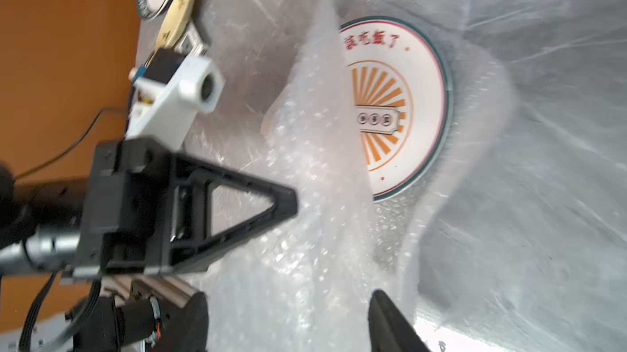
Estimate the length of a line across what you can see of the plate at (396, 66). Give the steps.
Physical size ≈ 16.1 cm
Edges: (382, 17), (420, 174)
Apparent size = √((420 - 382)² + (174 - 17)²) = 162 px
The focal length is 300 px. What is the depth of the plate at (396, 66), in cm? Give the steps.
Distance = focal length × physical size / apparent size = 300 × 16.1 / 162 = 29.8 cm
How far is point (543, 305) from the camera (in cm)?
21.5
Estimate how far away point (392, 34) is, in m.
0.32
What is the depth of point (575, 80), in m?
0.22
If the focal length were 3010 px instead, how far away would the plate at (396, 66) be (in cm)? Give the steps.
Distance = focal length × physical size / apparent size = 3010 × 16.1 / 162 = 299.1 cm
